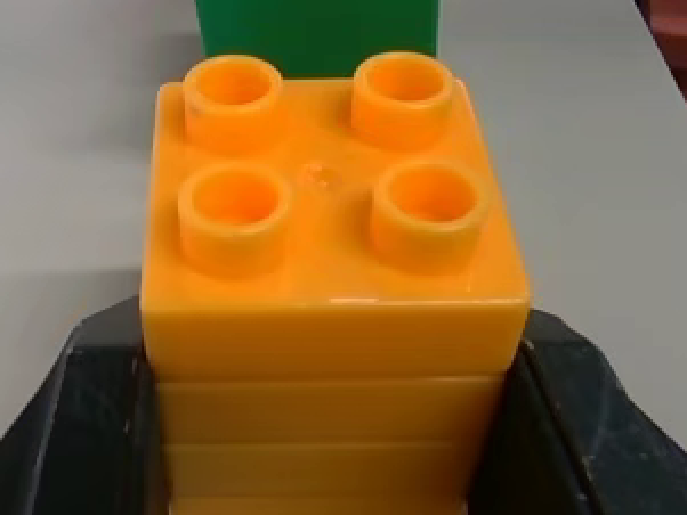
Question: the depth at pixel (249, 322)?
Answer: approx. 7.3 cm

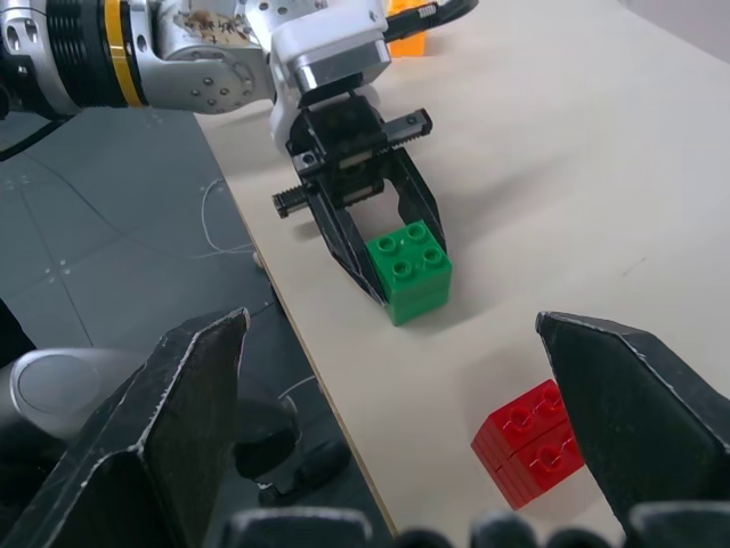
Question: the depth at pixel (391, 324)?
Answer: approx. 23.2 cm

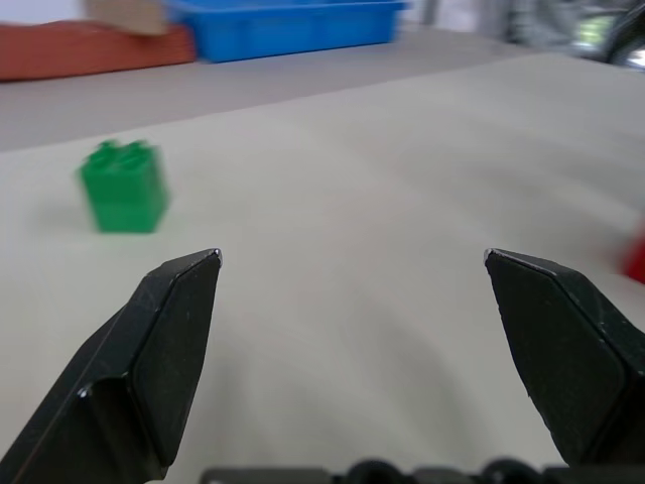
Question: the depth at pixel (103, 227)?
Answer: approx. 21.2 cm

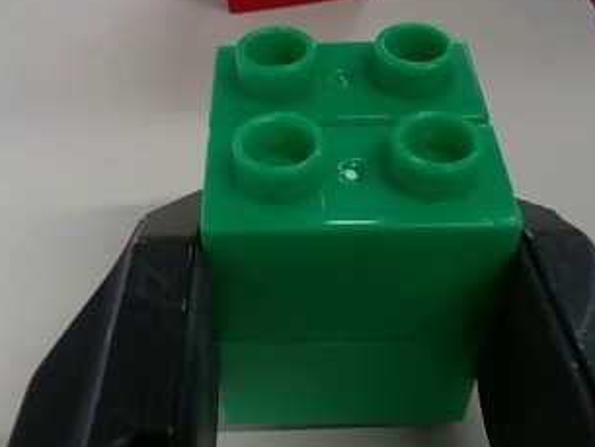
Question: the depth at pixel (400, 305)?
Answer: approx. 8.4 cm

